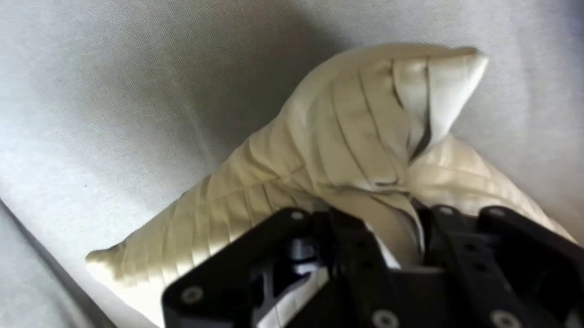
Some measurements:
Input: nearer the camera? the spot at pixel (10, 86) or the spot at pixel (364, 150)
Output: the spot at pixel (364, 150)
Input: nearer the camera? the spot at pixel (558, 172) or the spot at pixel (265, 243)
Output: the spot at pixel (265, 243)
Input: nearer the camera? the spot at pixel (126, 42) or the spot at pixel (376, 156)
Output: the spot at pixel (376, 156)
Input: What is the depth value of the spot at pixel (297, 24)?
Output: 0.256 m
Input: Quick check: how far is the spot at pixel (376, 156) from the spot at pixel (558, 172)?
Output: 0.255 m
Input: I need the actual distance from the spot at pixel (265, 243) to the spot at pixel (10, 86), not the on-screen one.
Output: 0.334 m
